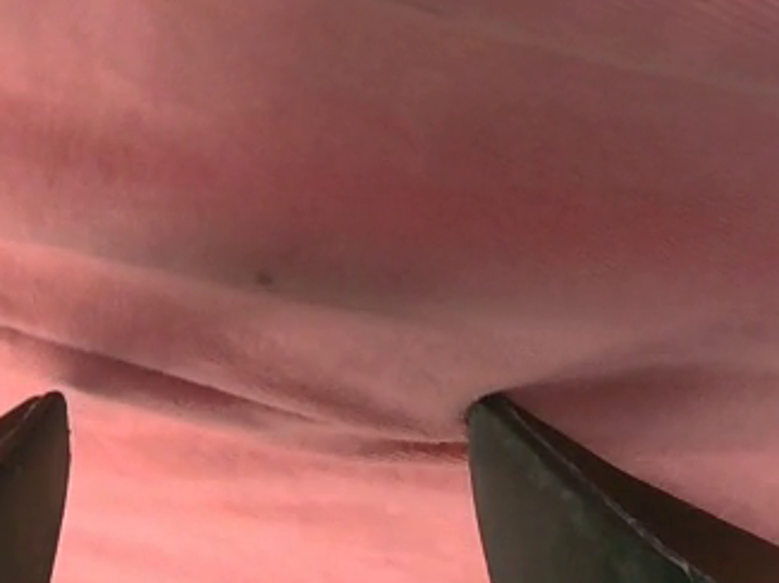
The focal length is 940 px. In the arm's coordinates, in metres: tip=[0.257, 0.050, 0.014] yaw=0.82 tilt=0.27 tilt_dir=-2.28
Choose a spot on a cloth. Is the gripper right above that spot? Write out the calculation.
Cloth: pixel (180, 72)
Going straight down, the gripper lands at: (277, 389)
Error right in the picture ≈ -0.013 m
Error up in the picture ≈ 0.056 m
Picture right, in the arm's axes = (cos(yaw), sin(yaw)) = (cos(0.82), sin(0.82)) = (0.682, 0.731)
Picture up, in the arm's axes = (-sin(yaw), cos(yaw)) = (-0.731, 0.682)
Move = error right * picture right + error up * picture up = -0.013 * (0.682, 0.731) + 0.056 * (-0.731, 0.682) = (-0.050, 0.029) m
Goal = tip + move = (0.257, 0.050) + (-0.050, 0.029) = (0.207, 0.079) m
Length of the move = sqrt((-0.050)^2 + 0.029^2) = 0.058 m
Lined up (within 0.02 m)? 0.058 >= 0.02, so no
